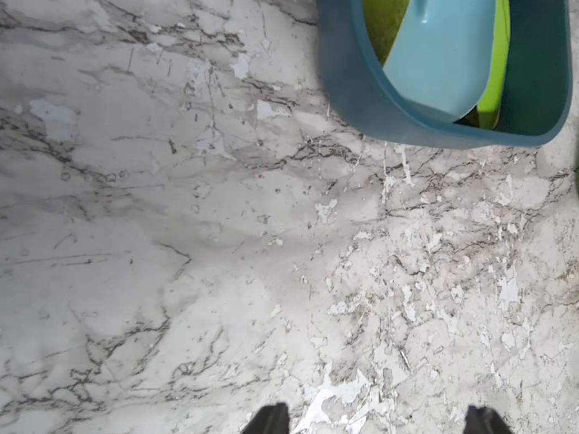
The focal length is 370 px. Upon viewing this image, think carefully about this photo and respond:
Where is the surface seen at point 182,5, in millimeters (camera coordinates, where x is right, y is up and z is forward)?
(-49, 97, 199)

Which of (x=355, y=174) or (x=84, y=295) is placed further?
(x=355, y=174)

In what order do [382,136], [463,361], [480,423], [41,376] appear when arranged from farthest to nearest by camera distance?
1. [463,361]
2. [382,136]
3. [41,376]
4. [480,423]

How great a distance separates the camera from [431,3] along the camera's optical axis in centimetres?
18.8

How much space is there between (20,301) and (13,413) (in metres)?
0.04

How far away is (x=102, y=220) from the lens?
18.3 centimetres

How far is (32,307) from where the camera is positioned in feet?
0.57

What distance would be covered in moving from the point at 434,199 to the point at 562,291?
0.17 m

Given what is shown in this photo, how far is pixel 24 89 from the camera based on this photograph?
0.583ft

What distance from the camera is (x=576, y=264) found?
0.30 m

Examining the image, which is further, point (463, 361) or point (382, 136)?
point (463, 361)

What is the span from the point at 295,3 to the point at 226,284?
15.3cm

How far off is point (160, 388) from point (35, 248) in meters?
0.07

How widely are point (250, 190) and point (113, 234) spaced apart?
0.203 feet

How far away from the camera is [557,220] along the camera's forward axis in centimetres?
29.3

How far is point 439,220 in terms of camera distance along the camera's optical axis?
246mm

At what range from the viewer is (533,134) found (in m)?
0.21

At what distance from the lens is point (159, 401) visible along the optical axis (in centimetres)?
18.6

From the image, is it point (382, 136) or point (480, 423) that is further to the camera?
point (382, 136)

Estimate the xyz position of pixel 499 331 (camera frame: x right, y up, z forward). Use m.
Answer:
(0.162, -0.084, 0.261)

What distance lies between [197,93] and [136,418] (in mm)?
142

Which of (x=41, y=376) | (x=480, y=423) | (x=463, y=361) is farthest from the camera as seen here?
(x=463, y=361)

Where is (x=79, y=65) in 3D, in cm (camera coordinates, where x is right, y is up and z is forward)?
(-8.6, 6.1, 18.4)
